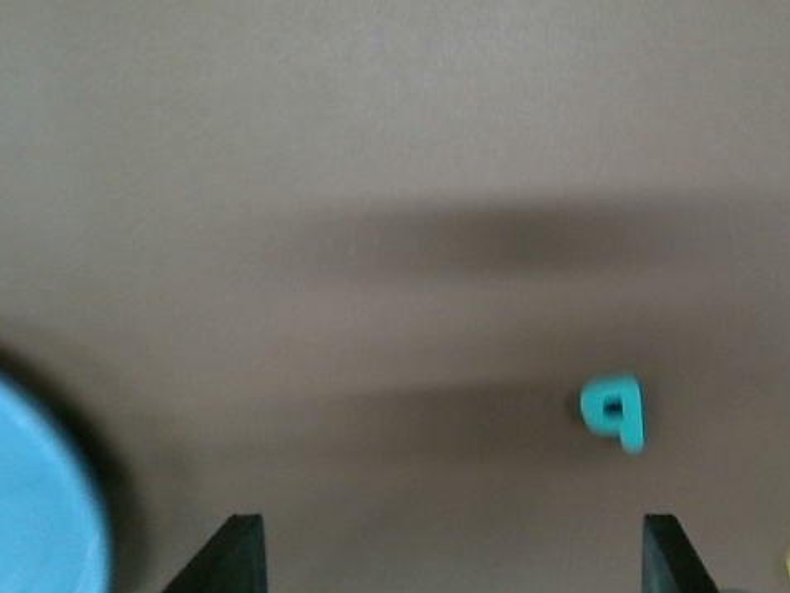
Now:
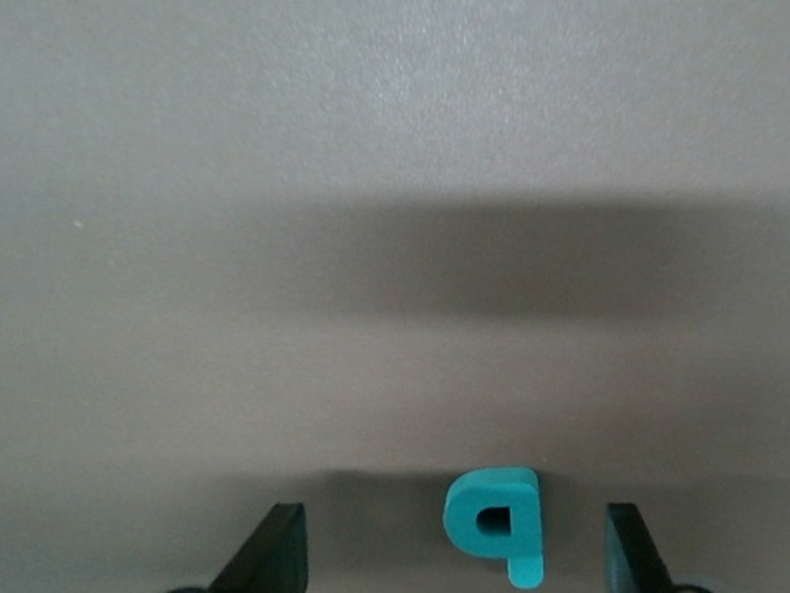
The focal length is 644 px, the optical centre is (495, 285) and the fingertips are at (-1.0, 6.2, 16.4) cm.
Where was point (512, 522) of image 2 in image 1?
[624, 411]
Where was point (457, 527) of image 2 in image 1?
[591, 416]
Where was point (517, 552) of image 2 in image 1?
[627, 431]
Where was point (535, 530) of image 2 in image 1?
[638, 416]
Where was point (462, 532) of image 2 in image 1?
[594, 420]
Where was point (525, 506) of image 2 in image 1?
[631, 401]
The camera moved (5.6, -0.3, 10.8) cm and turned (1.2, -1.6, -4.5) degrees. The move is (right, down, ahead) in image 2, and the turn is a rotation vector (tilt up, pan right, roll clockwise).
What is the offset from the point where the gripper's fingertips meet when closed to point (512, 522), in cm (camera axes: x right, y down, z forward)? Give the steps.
Match in image 1: (624, 411)
Lens distortion: small
With the camera's turn undone = (624, 411) rotated by (-1.2, 1.6, 4.5) degrees = (632, 436)
Shift in x = 632 - 512 = 120 px
Pixels from centre = 632 - 495 = 137 px
Depth = (focal length * move right - pixels from centre * move ahead) / shift = (644 * 5.6 - 137 * 10.8) / 120 = (3606.4 - 1479.6) / 120 = 2126.8 / 120 = 17.7 cm
Right of the camera = (x - centre x) * depth / focal length = (512 - 495) * 17.7 / 644 = 0.5 cm
Down from the camera = (y - centre y) * depth / focal length = (522 - 285) * 17.7 / 644 = 6.5 cm
From the fingertips = (right, down, depth) - fingertips = (0.5, 6.5, 17.7) - (-1.0, 6.2, 16.4) = (1.5, 0.3, 1.3) cm
Between the fingers? maybe
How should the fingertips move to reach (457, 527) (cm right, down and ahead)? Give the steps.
Match in image 1: (591, 416)
Lens distortion: small
With the camera's turn undone = (591, 416) rotated by (-1.2, 1.6, 4.5) degrees = (599, 439)
Shift in x = 599 - 457 = 142 px
Pixels from centre = 599 - 495 = 104 px
Depth = (focal length * move right - pixels from centre * move ahead) / shift = (644 * 5.6 - 104 * 10.8) / 142 = (3606.4 - 1123.2) / 142 = 2483.2 / 142 = 17.5 cm
Right of the camera = (x - centre x) * depth / focal length = (457 - 495) * 17.5 / 644 = -1.0 cm
Down from the camera = (y - centre y) * depth / focal length = (527 - 285) * 17.5 / 644 = 6.6 cm
From the fingertips = (right, down, depth) - fingertips = (-1.0, 6.6, 17.5) - (-1.0, 6.2, 16.4) = (0.0, 0.4, 1.1) cm
Between the fingers? maybe
